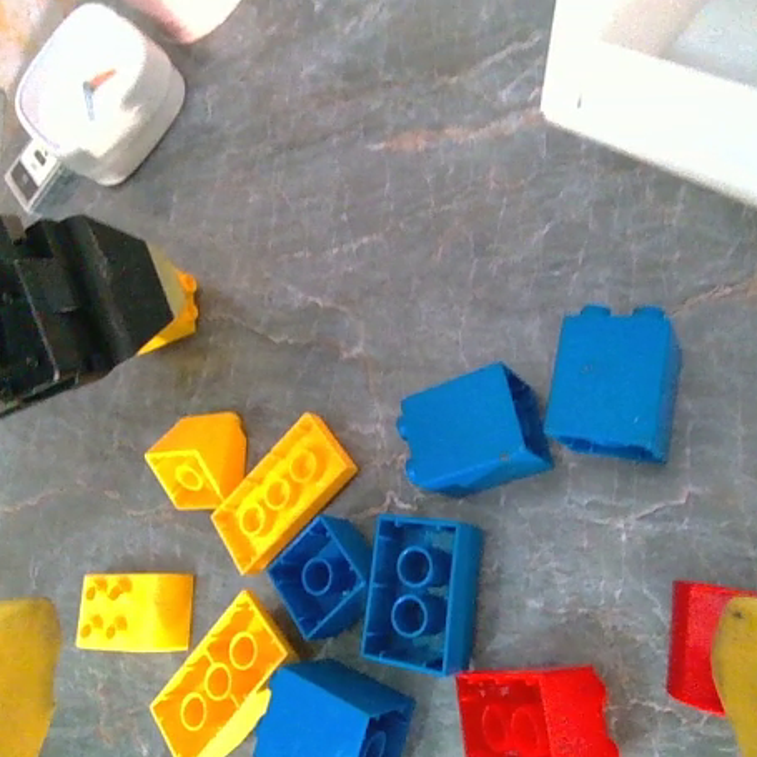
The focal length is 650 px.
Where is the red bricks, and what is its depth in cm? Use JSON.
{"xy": [538, 724], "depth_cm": 18.0}
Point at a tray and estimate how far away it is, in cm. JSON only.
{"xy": [712, 142], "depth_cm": 19.0}
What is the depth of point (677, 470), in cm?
20.5
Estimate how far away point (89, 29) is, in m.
0.393
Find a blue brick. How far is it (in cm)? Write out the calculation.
Position in the image: (421, 591)
Edge pixels: (413, 669), (432, 517)
Apparent size = √((432 - 413)² + (669 - 517)²) = 153 px
Physical size ≈ 4.9 cm
Depth = focal length · physical size / apparent size = 650 · 4.9 / 153 = 20.8 cm
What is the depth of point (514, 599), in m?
0.219
